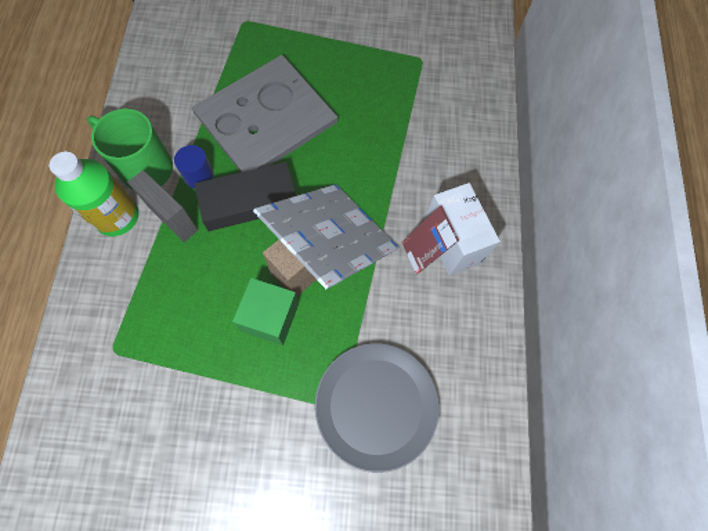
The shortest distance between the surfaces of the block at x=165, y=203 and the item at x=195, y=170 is 1.4 inches.
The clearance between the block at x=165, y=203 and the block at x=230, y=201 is 0.5 inches.
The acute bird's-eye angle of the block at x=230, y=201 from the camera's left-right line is 16 deg.
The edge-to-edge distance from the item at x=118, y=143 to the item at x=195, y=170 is 0.7 inches.
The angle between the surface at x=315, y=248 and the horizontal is 38 deg.
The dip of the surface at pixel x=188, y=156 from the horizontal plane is 0 deg.
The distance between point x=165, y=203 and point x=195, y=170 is 2.8 inches.
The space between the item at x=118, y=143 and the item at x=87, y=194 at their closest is 0.5 inches.
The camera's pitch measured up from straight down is 19 deg.
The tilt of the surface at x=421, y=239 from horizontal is 65 deg.
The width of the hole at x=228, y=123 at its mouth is 1.5 inches.
